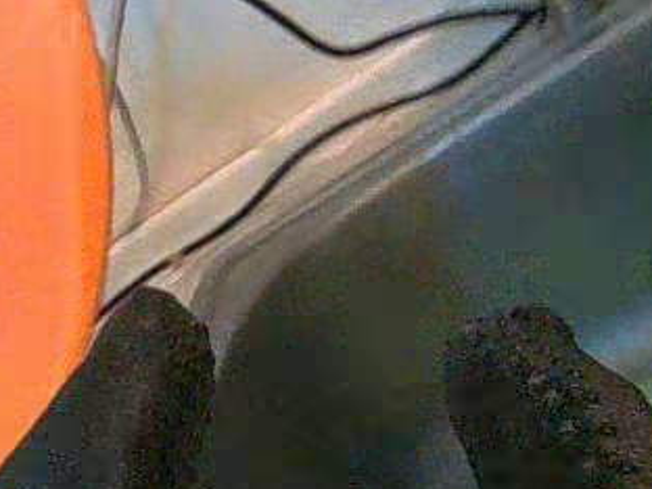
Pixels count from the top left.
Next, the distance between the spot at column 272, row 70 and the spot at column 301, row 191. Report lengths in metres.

around 0.081 m

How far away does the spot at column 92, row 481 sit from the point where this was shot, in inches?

around 2.6 in

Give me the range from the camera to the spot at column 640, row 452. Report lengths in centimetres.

around 7.1 cm

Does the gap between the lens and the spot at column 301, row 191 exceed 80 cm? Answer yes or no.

no

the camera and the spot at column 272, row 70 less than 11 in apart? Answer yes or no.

no

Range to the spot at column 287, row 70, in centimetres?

around 53.5 cm

